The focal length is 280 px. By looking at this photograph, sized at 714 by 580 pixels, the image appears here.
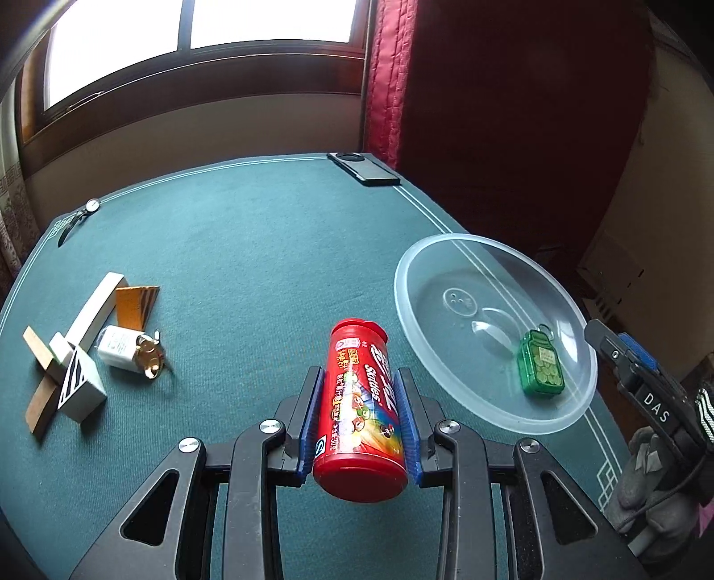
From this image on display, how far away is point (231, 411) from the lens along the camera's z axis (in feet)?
0.527

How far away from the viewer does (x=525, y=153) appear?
583 mm

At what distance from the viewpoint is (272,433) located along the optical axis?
2.92 inches

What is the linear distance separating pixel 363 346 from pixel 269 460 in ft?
0.209

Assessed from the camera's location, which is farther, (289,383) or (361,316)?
(361,316)

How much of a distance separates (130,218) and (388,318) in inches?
15.60

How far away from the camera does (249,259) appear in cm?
26.0

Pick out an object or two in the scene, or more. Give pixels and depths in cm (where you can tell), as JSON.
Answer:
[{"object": "white charger", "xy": [117, 353]}, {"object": "green jar-shaped keychain", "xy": [541, 368], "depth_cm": 19.5}, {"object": "clear plastic bowl", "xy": [446, 259]}, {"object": "striped box", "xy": [80, 391]}, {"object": "orange card", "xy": [134, 304], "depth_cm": 17.7}, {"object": "brass ring", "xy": [150, 359]}]

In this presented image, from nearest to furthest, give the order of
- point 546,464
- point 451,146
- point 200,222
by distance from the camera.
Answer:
point 546,464, point 200,222, point 451,146

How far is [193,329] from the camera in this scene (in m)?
0.197

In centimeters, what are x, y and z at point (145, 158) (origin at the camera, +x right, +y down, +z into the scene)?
(-52.7, -35.9, 45.8)

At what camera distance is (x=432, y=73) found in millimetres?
367

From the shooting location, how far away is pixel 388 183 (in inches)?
17.25

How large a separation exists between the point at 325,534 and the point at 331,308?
0.175 metres

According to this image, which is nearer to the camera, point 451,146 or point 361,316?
point 361,316

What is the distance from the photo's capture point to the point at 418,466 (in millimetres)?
67

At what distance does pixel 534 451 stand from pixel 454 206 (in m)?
0.657

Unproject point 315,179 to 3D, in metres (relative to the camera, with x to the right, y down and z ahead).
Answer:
(-0.068, -0.201, 0.414)
